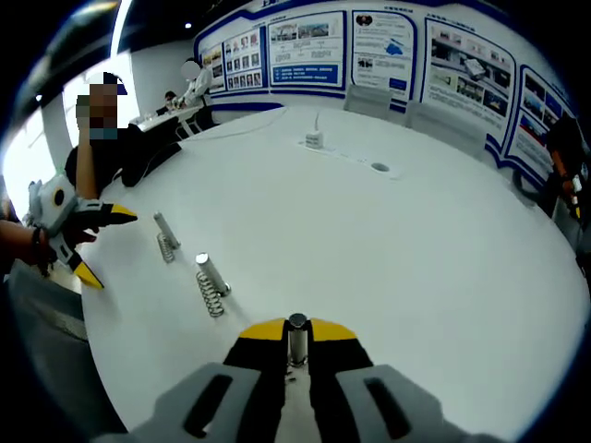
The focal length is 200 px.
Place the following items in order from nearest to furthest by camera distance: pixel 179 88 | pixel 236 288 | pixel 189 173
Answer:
pixel 236 288 < pixel 189 173 < pixel 179 88

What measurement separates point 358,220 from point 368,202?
5.0 centimetres

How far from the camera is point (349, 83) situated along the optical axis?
5.453 feet

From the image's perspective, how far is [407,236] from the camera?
0.777ft

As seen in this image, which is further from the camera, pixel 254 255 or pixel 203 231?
pixel 203 231

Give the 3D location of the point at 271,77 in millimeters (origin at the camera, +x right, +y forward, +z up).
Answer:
(-406, 2173, 2170)

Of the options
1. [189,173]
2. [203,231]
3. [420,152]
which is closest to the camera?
[203,231]

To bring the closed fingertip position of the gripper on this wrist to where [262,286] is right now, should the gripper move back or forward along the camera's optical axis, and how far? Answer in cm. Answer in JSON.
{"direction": "forward", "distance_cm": 6.5}

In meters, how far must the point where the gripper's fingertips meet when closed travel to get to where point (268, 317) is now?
0.057

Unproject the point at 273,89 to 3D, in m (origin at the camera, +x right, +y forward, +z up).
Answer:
(-0.369, 2.307, 2.003)

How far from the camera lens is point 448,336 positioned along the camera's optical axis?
0.133m

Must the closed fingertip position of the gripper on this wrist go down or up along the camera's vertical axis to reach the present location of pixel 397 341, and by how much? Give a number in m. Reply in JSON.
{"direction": "down", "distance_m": 0.045}

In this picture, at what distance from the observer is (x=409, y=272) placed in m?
0.196

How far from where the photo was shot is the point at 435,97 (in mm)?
1180

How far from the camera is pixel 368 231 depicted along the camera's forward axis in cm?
24.6

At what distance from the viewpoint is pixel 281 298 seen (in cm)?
18.1

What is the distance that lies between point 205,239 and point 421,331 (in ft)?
0.907

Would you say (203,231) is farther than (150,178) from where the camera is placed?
No

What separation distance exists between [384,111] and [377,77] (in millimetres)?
457

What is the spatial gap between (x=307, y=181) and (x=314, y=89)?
2.314m

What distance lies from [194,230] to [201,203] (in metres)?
0.064

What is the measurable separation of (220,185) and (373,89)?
6.042ft

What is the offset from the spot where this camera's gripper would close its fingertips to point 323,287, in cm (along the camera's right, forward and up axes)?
(2.1, 6.4, 0.1)

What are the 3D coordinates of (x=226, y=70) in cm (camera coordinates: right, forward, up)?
(-132.9, 251.9, 288.0)

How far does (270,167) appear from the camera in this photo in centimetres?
37.7

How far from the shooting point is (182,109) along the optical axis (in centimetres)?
182.3

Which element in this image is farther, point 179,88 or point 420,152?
point 179,88
